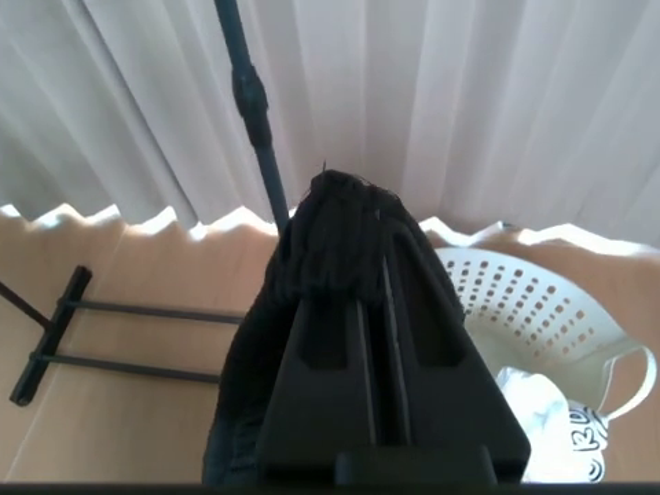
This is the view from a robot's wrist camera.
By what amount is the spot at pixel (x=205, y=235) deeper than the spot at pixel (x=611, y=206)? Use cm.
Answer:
27.6
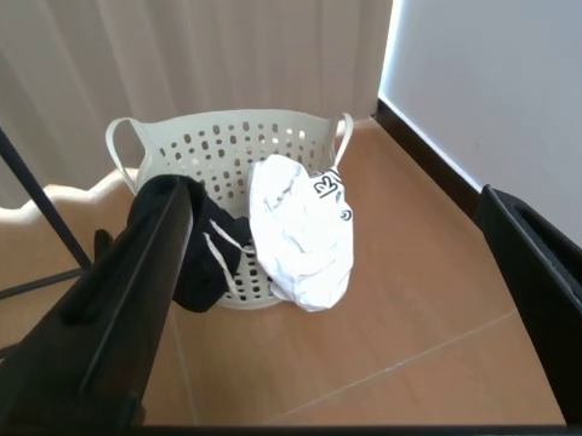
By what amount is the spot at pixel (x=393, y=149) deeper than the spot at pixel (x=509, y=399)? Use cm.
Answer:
58.6
